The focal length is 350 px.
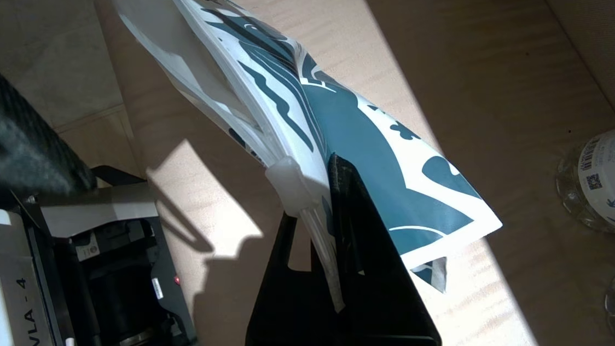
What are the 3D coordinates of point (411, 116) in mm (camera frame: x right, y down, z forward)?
(79, -43, 271)

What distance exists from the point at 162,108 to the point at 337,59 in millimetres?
137

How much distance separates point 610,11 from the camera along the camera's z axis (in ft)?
0.89

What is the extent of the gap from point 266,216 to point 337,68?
127 mm

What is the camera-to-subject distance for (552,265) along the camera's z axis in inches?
9.94

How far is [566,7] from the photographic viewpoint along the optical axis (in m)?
0.30

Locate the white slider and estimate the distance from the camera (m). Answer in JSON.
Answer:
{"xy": [293, 178], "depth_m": 0.089}

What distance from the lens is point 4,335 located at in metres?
0.26

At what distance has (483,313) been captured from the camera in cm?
24.0

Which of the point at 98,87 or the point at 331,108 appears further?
the point at 98,87

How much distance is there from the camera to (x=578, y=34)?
296 millimetres

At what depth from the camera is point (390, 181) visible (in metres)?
0.12

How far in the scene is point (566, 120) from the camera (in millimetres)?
284

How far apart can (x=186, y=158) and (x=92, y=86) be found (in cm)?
102.7

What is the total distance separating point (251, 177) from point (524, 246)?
0.20 meters

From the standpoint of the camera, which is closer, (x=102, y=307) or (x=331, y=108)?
(x=331, y=108)

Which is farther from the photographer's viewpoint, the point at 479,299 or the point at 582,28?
the point at 582,28

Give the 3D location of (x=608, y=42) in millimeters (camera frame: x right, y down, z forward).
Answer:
(231, -100, 279)

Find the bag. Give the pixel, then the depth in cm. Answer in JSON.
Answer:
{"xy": [375, 160], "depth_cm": 12.0}
